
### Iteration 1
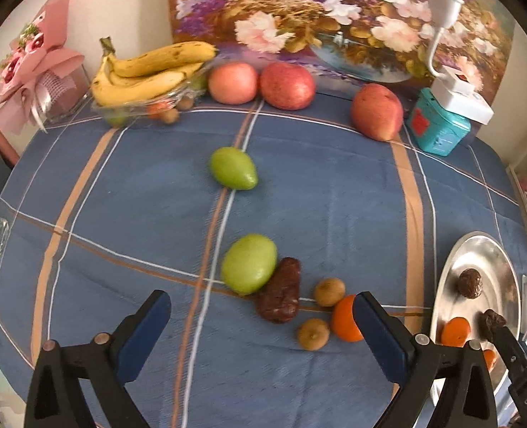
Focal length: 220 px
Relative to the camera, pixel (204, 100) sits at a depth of thirty centimetres.

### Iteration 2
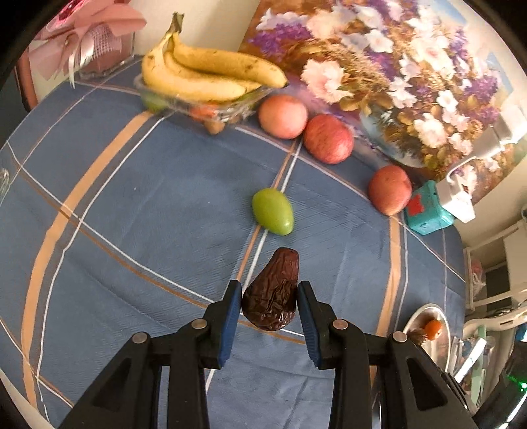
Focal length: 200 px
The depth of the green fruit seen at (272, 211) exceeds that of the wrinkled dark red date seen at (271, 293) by nine centimetres.
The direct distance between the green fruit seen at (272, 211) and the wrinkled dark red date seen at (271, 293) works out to eleven centimetres.
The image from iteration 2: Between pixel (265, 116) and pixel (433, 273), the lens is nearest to pixel (265, 116).
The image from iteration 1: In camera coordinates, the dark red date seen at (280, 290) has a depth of sixteen centimetres.
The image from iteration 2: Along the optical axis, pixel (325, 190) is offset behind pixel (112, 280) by twelve centimetres.
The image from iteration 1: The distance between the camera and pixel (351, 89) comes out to thirty centimetres.
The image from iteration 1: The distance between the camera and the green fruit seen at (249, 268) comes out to sixteen centimetres.
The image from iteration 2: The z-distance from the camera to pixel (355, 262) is twenty-five centimetres.
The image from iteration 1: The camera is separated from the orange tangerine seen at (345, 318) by fifteen centimetres.
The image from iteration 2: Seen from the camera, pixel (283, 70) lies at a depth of twenty-five centimetres.
